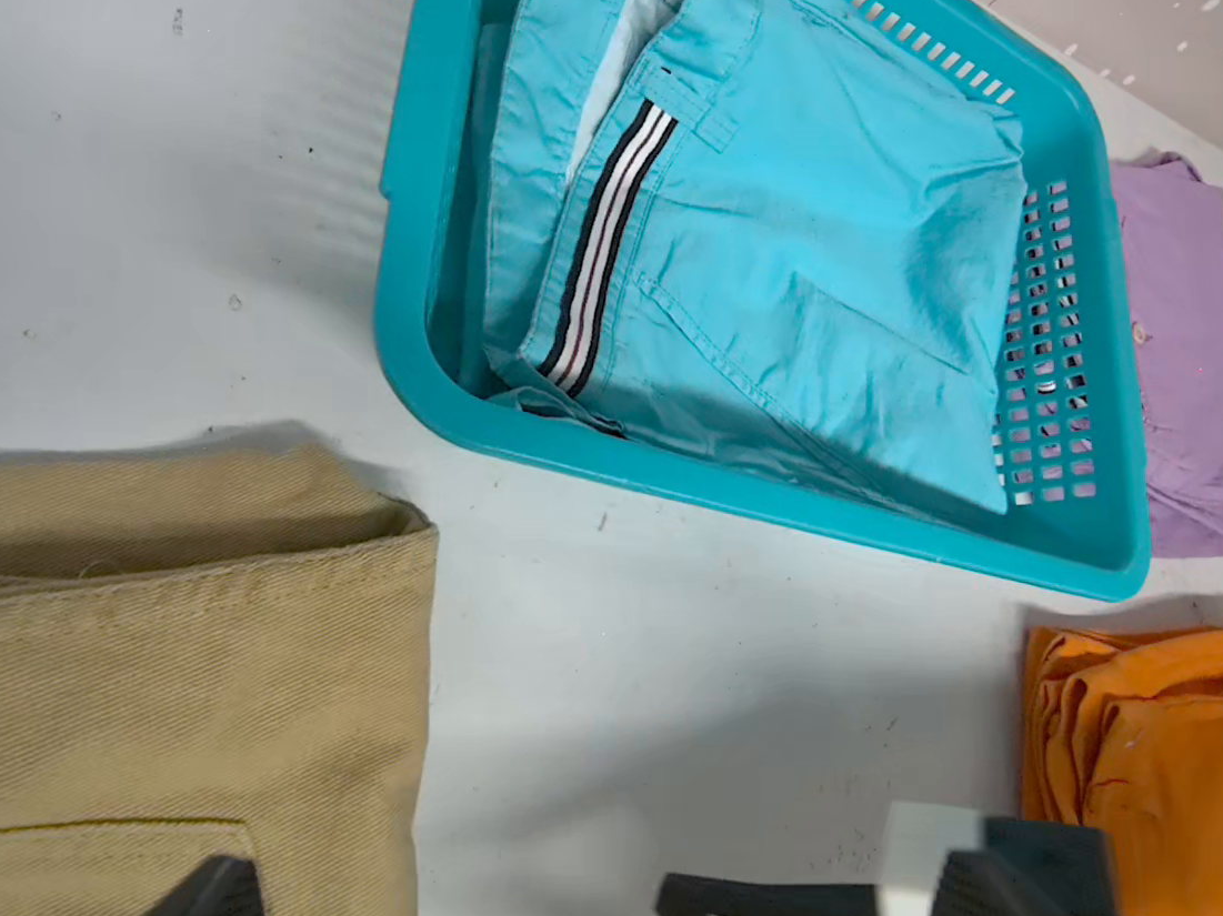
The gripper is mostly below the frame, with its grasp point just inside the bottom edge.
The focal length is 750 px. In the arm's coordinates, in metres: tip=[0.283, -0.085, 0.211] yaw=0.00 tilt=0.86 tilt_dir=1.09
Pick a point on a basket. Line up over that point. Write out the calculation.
Basket: at (1094, 462)
Where the gripper would land: (357, 762)
Gap right in the image ≈ 0.318 m
Gap up in the image ≈ 0.115 m
Image right, in the arm's axes = (cos(yaw), sin(yaw)) = (cos(0.00), sin(0.00)) = (1.000, 0.000)
Image up, in the arm's axes = (-sin(yaw), cos(yaw)) = (0.000, 1.000)
Move = gap right × image right + gap up × image up = 0.318 × (1.000, 0.000) + 0.115 × (0.000, 1.000) = (0.318, 0.115) m
New position = tip + move = (0.283, -0.085) + (0.318, 0.115) = (0.601, 0.030) m
Length of the move = √(0.318² + 0.115²) = 0.338 m
Already lined up (within 0.02 m)? 0.338 ≥ 0.02, so no
